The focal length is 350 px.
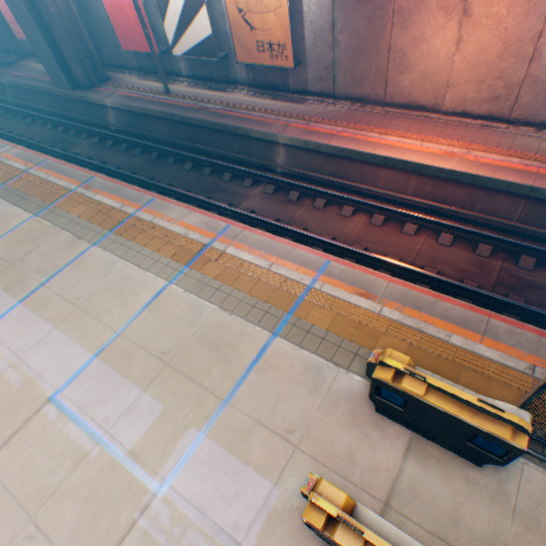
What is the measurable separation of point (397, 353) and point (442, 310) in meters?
2.52

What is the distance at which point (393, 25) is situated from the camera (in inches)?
419

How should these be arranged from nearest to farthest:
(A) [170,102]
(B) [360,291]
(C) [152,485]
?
(C) [152,485] → (B) [360,291] → (A) [170,102]

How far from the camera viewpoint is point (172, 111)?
15.2 m

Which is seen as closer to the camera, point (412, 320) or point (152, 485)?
point (152, 485)

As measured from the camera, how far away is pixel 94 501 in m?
5.49

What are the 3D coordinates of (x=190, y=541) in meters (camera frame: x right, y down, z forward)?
(-1.17, 3.84, 4.92)

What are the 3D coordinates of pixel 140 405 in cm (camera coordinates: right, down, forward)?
(-242, 245, 643)

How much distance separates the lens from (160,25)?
15.8m

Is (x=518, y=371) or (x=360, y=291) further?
(x=360, y=291)

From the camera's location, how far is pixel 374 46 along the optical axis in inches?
446

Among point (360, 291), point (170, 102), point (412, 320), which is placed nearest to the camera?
point (412, 320)

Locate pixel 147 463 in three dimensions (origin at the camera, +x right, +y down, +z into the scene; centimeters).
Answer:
(-205, 314, 573)

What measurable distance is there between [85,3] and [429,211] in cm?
1913

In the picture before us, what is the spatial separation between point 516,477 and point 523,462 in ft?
0.92

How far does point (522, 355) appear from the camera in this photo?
5.92 m

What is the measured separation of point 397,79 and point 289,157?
14.3 feet

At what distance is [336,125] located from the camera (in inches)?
485

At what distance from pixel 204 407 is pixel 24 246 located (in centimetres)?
775

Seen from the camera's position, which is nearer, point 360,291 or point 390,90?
point 360,291

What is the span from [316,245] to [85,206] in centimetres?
735

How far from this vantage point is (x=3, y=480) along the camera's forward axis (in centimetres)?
593

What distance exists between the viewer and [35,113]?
1975cm
